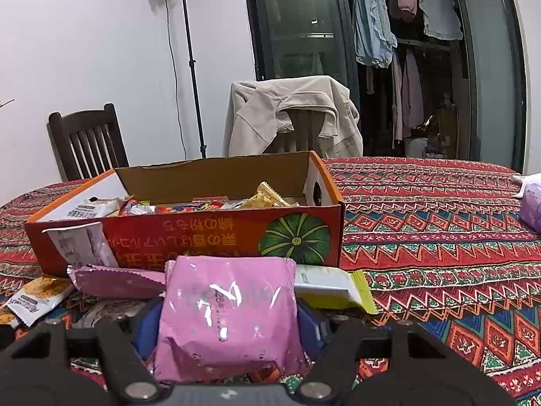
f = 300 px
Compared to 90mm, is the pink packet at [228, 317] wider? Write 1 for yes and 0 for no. 0
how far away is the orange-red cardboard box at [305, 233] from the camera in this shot It's roughly 0.232m from the lens.
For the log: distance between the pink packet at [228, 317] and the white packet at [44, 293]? 0.232m or so.
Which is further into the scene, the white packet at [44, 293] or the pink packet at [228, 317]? It would be the white packet.
